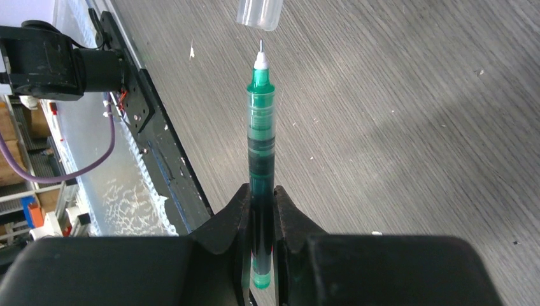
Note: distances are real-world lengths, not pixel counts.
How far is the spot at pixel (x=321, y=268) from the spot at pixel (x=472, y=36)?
Roughly 18.8 centimeters.
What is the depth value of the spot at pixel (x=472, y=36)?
Depth: 15.8 centimeters.
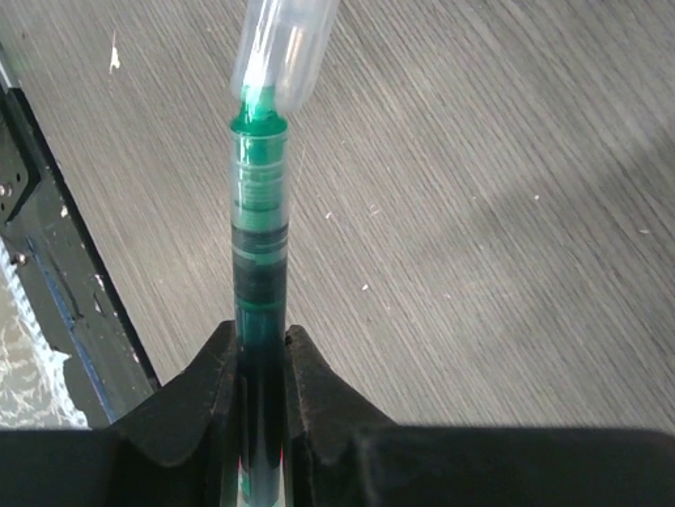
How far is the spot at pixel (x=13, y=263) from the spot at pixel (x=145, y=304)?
Roughly 16.5 centimeters.
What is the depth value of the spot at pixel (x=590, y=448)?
Depth: 3.5 centimeters.
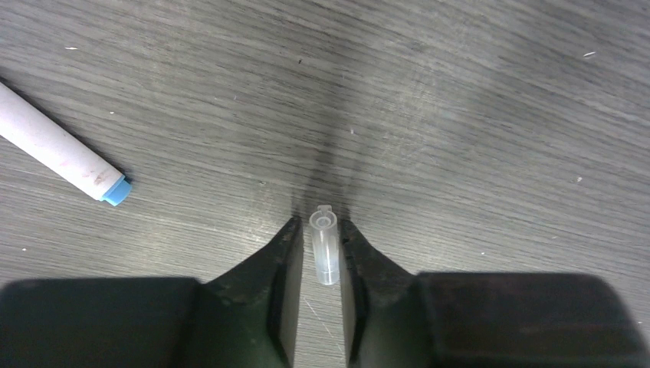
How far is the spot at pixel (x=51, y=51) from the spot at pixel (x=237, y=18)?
Roughly 6.0 centimeters.
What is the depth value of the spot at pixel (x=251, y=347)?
Depth: 5.4 centimeters.
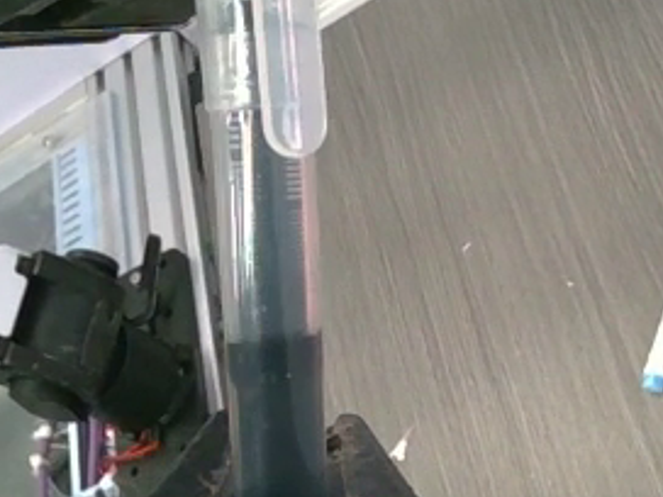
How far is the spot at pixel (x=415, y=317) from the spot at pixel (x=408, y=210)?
Roughly 7.3 centimeters.
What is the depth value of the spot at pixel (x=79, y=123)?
Depth: 85.8 centimeters.
